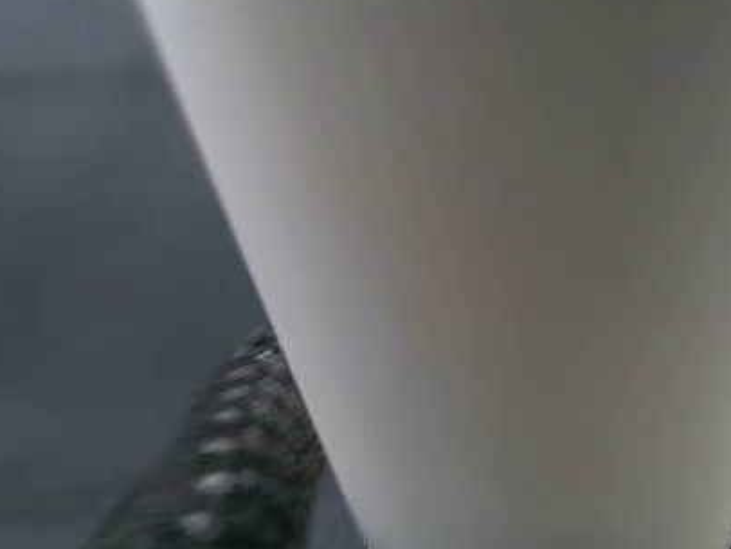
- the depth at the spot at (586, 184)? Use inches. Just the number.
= 1.7
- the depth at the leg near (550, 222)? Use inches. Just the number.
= 1.8
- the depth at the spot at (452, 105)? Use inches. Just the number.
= 1.7
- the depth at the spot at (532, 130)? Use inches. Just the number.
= 1.7
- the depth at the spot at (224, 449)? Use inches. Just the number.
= 2.6
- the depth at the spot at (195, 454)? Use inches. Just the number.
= 2.6
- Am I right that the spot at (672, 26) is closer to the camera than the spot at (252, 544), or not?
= yes
